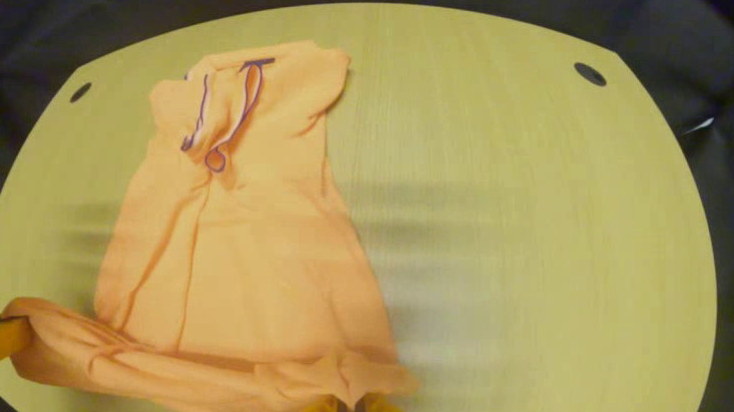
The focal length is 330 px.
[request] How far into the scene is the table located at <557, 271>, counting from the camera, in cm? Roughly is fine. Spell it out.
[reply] Twenty-two centimetres.
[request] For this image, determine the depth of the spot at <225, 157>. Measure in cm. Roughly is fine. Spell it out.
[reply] Twenty-five centimetres.
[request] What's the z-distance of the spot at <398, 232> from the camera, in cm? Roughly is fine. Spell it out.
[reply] Twenty-four centimetres.
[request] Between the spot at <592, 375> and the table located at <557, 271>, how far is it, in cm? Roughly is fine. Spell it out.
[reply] Ten centimetres.
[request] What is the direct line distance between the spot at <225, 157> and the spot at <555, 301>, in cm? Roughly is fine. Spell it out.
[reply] Thirty centimetres.
